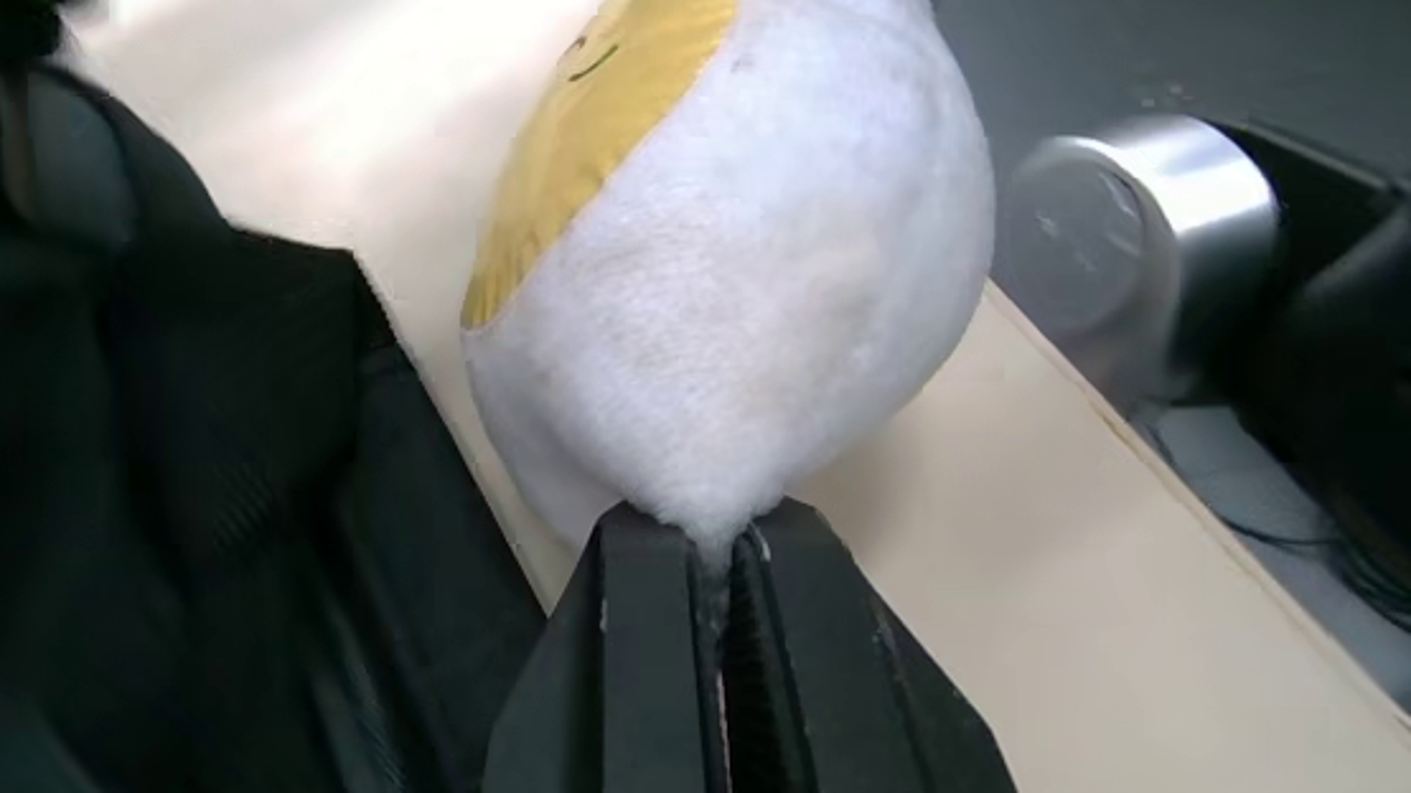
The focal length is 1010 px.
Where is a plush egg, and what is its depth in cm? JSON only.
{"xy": [751, 222], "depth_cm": 8.6}
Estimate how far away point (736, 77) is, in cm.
9.2
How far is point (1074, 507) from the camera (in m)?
0.154
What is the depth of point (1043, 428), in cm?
17.4
